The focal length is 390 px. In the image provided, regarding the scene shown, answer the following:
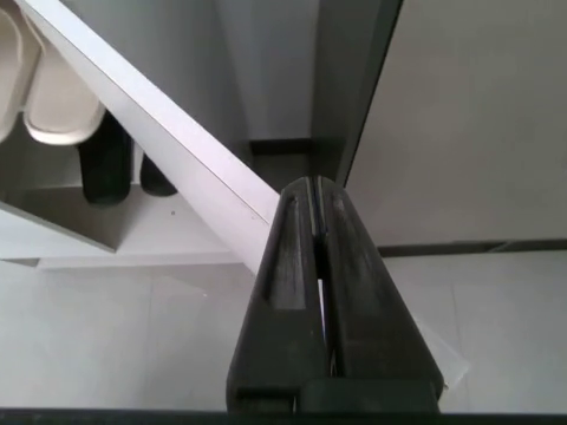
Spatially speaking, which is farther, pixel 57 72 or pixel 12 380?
pixel 12 380

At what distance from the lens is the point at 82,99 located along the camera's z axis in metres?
0.412

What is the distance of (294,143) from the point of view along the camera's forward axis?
1045mm

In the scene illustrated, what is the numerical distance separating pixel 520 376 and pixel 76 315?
3.716ft

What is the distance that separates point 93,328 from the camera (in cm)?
100.6

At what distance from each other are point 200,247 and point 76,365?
1.633 ft

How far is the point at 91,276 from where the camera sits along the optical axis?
1032 millimetres

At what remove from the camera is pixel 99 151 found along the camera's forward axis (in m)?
0.645

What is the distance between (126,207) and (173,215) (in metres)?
0.110

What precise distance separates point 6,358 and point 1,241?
44.0 cm

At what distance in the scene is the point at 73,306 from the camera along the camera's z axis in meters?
1.019

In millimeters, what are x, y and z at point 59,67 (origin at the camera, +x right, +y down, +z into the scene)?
(-246, -159, 420)

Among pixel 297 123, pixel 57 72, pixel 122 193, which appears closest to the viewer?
pixel 57 72

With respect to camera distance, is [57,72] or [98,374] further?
[98,374]

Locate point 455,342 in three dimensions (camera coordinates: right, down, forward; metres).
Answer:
(0.425, 0.324, 0.952)

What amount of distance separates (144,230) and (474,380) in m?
0.859

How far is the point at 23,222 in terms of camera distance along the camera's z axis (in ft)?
2.040

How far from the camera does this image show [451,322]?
965 mm

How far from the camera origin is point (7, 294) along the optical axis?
3.337 ft

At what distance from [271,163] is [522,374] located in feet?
2.727

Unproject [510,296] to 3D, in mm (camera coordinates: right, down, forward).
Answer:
(572, 213, 965)

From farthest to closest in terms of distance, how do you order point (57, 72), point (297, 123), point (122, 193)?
point (297, 123) > point (122, 193) > point (57, 72)
